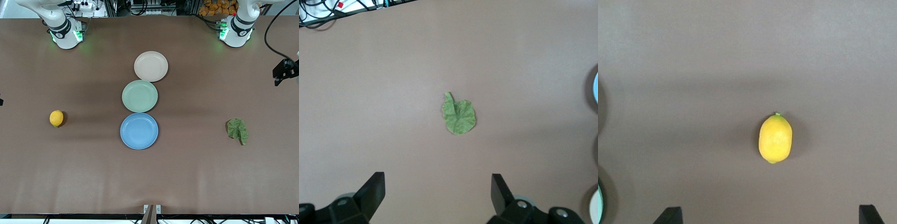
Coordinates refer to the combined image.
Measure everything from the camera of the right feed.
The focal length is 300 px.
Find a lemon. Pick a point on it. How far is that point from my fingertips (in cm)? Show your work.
Where the fingertips would meet: pixel (771, 209), depth ≈ 16.4 cm
Lemon: pixel (775, 137), depth ≈ 52.8 cm
Ahead = object depth − fingertip depth = 52.8 − 16.4 = 36.4 cm
Right of the fingertips ≈ -1.8 cm
Down from the fingertips ≈ 0.6 cm
Distance = √(ahead² + right² + down²) = √(36.4² + (-1.8)² + 0.6²) = 36.4 cm
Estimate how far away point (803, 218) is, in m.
0.61
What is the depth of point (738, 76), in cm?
56.6
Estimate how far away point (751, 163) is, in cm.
59.6
